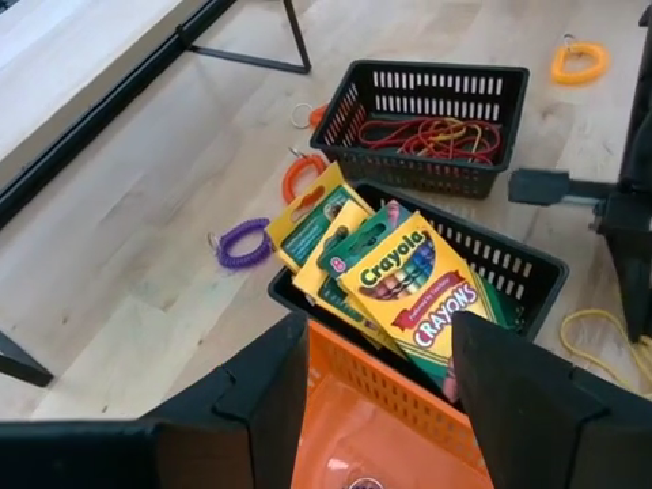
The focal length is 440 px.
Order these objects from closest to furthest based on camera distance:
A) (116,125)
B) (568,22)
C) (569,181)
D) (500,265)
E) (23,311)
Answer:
(569,181), (500,265), (23,311), (568,22), (116,125)

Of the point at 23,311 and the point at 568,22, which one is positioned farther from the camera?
the point at 568,22

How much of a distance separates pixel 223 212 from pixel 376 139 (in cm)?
15.9

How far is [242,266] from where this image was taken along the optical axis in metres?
0.371

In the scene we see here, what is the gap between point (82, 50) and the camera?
0.332 metres

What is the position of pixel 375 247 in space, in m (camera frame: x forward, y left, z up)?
(0.271, -0.031, -0.002)

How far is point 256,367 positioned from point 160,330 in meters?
0.308

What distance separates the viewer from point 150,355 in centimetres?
34.5

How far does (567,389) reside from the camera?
6.5cm

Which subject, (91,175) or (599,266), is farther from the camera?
(91,175)

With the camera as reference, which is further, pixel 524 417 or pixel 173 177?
pixel 173 177

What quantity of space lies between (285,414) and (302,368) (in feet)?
0.042

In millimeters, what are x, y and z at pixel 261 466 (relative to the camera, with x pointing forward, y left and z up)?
(66, 10, -33)

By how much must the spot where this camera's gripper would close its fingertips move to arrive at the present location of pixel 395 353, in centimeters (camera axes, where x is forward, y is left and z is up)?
(14.9, -2.8, -4.4)

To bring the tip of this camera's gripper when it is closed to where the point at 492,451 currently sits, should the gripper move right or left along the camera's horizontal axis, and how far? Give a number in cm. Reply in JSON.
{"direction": "right", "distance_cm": 1.9}

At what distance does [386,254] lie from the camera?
267 millimetres

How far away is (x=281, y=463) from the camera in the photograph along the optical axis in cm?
7.8

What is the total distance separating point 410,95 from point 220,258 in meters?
0.224

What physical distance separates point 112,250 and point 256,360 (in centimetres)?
38.7

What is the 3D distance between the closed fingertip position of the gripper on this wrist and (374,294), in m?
0.149

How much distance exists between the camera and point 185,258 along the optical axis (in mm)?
390

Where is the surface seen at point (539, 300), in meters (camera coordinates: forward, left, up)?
(0.256, -0.127, -0.033)

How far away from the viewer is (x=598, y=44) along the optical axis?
420 mm

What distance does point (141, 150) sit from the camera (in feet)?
1.611

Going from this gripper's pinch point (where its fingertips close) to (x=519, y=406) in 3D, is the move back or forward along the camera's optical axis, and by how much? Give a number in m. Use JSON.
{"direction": "back", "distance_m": 0.036}

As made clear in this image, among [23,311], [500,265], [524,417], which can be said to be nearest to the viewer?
[524,417]

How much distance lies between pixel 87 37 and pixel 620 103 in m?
0.442
